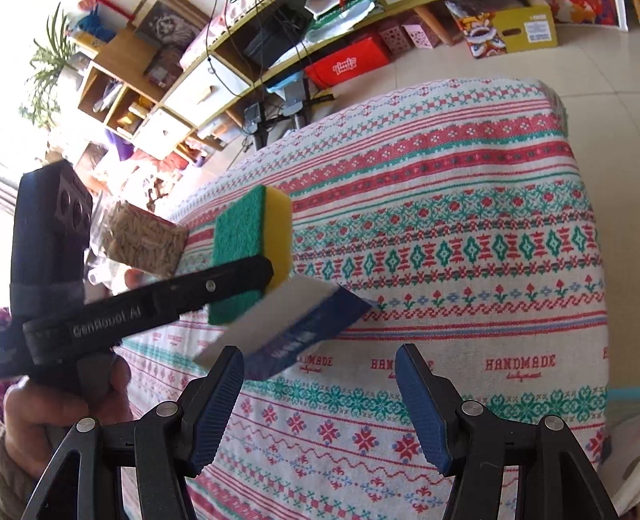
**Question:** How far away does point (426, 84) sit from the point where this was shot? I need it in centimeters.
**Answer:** 22.0 cm

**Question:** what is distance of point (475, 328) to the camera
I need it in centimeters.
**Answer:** 14.2 cm

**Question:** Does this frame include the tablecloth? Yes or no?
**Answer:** yes

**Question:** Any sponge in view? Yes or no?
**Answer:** yes

